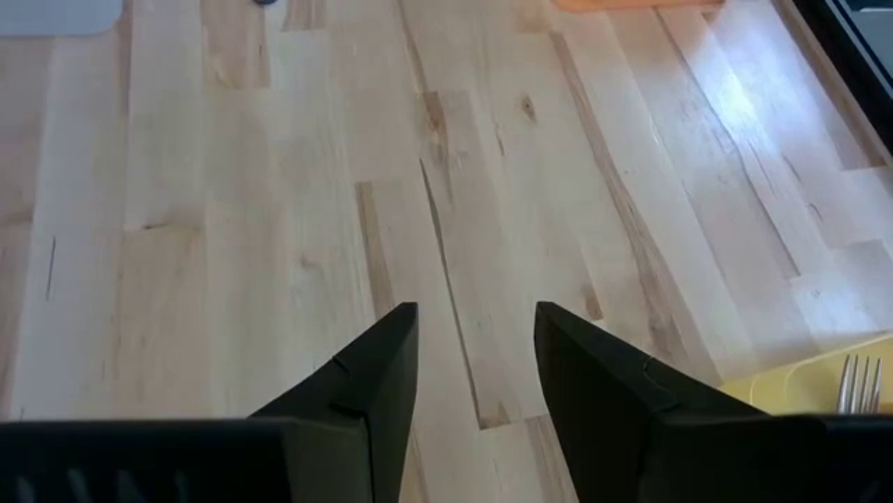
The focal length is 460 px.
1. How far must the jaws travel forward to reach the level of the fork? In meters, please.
0.125 meters
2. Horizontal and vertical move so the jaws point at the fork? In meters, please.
0.234 meters right / 0.117 meters down
